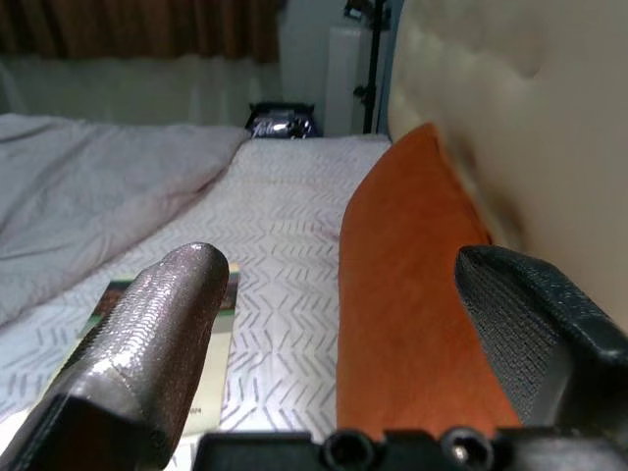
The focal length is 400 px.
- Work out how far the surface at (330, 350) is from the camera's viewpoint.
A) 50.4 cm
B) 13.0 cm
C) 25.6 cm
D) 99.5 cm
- A
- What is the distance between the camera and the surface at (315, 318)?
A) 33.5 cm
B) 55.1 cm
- B
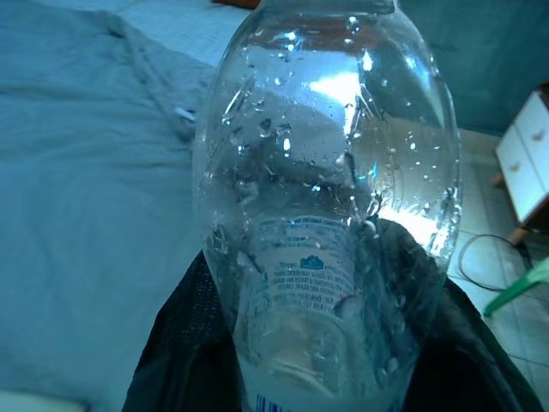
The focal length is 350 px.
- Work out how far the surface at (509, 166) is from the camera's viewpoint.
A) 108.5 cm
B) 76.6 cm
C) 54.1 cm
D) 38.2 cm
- A
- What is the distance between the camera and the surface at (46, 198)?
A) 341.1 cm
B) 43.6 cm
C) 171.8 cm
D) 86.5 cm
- B
